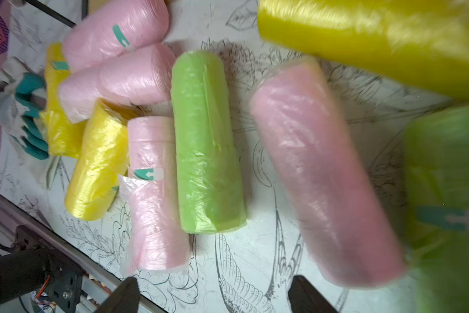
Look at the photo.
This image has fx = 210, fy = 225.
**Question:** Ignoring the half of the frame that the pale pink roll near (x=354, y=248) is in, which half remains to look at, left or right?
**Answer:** Left

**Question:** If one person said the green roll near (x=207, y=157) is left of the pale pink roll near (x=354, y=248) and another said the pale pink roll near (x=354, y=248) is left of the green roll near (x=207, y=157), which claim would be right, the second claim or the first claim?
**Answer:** The first claim

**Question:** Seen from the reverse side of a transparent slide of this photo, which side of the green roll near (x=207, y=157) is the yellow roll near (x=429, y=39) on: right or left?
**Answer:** Left

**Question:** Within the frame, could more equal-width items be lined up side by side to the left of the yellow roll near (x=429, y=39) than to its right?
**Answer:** Yes

